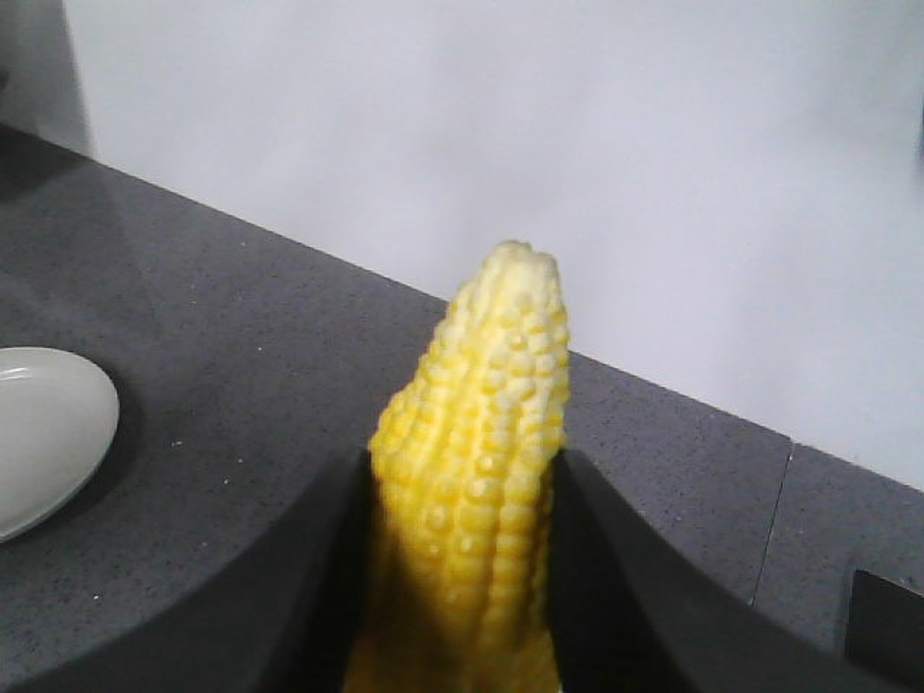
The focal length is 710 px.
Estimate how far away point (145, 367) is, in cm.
62.6
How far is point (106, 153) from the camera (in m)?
0.86
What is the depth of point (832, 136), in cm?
44.9
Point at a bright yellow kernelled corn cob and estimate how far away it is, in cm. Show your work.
Location: (467, 439)
Endpoints: (373, 465), (551, 471)
Size in pixels = sqrt((551 - 373)^2 + (471 - 465)^2) = 178 px
Actual size ≈ 2.7 cm
Distance = focal length * actual size / size in pixels = 710 * 2.7 / 178 = 10.8 cm
